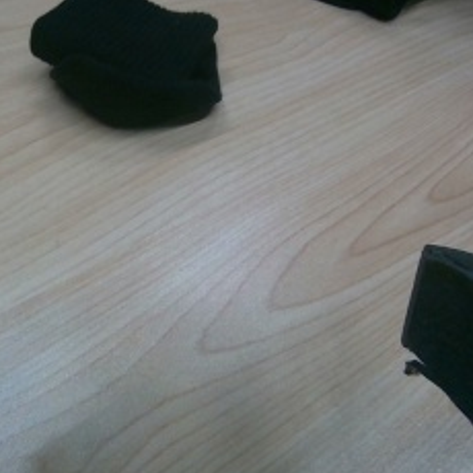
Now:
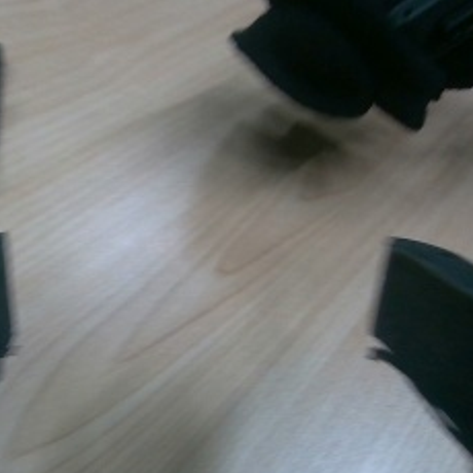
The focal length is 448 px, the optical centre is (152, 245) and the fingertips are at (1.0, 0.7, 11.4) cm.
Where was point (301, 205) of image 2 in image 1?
out of view
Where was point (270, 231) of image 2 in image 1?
out of view
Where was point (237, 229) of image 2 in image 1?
[443, 169]
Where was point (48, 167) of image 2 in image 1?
[265, 113]
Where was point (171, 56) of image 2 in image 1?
[357, 35]
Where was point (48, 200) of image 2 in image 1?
[270, 136]
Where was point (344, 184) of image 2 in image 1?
out of view
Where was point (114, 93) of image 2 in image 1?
[311, 62]
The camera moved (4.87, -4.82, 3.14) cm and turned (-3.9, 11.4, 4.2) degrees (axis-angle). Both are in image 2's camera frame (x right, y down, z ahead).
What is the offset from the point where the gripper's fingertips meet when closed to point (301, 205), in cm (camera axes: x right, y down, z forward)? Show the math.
Match in image 1: out of view, so can't triangulate
Depth ≈ 19.2 cm
Right of the camera = (x - centre x) · depth / focal length = (301 - 152) · 19.2 / 448 = 6.4 cm
Down from the camera = (y - centre y) · depth / focal length = (205 - 245) · 19.2 / 448 = -1.7 cm
Offset = (right, down, depth) - fingertips = (6.4, -1.7, 19.2) - (1.0, 0.7, 11.4) = (5.4, -2.4, 7.8) cm
Would closing now pinch that exact spot? no
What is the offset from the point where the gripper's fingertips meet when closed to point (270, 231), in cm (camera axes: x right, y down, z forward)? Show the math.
Match in image 1: out of view, so can't triangulate
Depth ≈ 18.0 cm
Right of the camera = (x - centre x) · depth / focal length = (270 - 152) · 18.0 / 448 = 4.7 cm
Down from the camera = (y - centre y) · depth / focal length = (231 - 245) · 18.0 / 448 = -0.6 cm
Offset = (right, down, depth) - fingertips = (4.7, -0.6, 18.0) - (1.0, 0.7, 11.4) = (3.7, -1.3, 6.6) cm
Would closing now pinch that exact spot? no
